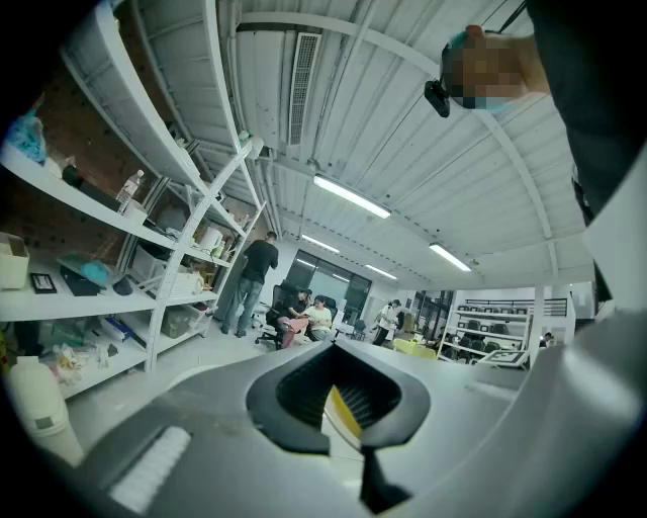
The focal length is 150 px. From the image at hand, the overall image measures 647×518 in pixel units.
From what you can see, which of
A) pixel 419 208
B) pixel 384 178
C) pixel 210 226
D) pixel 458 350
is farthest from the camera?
pixel 458 350

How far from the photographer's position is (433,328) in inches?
206.11

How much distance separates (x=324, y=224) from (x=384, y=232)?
1.526 m

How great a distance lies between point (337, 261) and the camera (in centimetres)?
496.1

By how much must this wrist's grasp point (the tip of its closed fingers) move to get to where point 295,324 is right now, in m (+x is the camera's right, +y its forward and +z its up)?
(-0.436, 1.878, -0.780)

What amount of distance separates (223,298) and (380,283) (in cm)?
472.0

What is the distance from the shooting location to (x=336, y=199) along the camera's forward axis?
106.93 inches

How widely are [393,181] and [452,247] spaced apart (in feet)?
6.152

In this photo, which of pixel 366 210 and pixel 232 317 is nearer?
pixel 232 317

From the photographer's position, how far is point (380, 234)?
322.6 cm

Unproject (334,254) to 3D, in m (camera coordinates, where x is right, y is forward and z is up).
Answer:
(0.234, 4.977, 0.296)

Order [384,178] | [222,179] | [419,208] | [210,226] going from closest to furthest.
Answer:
[222,179] → [210,226] → [384,178] → [419,208]

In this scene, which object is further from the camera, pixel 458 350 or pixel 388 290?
pixel 388 290

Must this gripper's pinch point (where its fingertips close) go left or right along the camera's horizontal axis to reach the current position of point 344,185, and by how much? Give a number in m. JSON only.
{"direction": "right", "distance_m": 0.211}

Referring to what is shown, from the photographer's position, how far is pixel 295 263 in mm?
4846

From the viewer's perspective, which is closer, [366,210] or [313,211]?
[366,210]

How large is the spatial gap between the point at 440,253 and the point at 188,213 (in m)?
3.550

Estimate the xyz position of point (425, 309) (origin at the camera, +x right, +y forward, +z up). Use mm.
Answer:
(3912, 5359, -1820)

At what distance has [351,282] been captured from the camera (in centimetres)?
500.4

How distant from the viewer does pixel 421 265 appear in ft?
12.454

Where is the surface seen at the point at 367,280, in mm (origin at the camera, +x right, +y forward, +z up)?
(1378, 5083, -589)

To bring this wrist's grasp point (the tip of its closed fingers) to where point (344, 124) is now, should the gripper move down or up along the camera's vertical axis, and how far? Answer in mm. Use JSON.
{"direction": "up", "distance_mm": 1576}

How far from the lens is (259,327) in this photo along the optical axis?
267.0cm

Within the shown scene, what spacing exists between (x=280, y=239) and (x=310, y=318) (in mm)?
3319

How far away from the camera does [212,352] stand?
127.6 centimetres

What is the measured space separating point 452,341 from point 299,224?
15.328 ft

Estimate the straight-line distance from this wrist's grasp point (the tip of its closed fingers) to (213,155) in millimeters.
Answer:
1734
